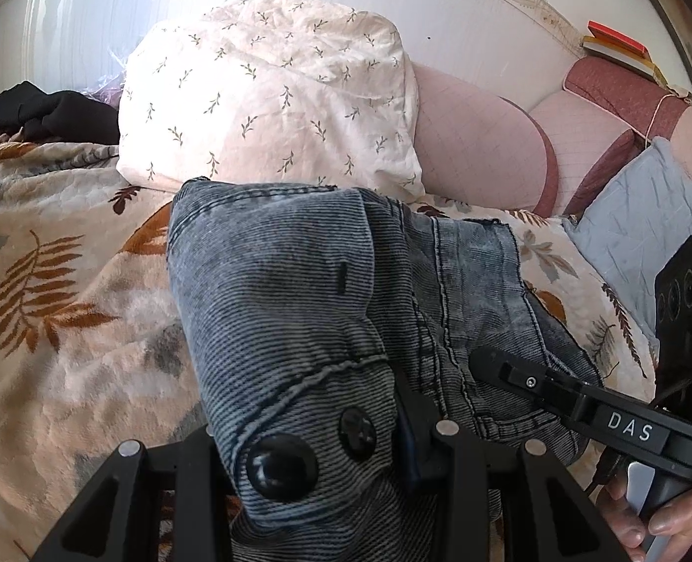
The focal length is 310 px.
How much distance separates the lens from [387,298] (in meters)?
0.120

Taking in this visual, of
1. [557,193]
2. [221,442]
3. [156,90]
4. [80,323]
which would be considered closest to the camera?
[221,442]

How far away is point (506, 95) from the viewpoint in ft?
2.129

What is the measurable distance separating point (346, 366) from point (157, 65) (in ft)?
1.268

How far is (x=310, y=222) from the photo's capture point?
0.101 metres

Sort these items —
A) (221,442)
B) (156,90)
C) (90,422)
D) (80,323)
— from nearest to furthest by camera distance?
(221,442) < (90,422) < (80,323) < (156,90)

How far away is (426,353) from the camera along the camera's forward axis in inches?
4.66

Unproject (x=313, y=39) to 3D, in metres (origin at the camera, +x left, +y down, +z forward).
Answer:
(0.036, -0.311, 0.298)

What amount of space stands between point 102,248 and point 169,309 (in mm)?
109

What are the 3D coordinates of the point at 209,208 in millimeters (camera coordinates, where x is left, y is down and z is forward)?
(50, -27, 102)

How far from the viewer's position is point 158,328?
173mm

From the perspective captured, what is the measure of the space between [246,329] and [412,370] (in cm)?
6.9

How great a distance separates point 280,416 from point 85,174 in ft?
1.268

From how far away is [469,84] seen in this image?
484 millimetres

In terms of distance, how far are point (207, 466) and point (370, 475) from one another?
4.2 cm

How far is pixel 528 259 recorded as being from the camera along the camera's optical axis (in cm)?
39.1

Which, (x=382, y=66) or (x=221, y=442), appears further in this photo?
(x=382, y=66)

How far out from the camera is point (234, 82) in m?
0.251

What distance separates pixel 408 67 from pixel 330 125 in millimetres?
224

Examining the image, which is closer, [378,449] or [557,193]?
[378,449]

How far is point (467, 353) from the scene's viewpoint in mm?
143

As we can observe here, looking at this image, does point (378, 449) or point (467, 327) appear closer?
point (378, 449)

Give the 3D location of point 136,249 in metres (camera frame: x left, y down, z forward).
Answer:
(0.179, -0.029, 0.216)
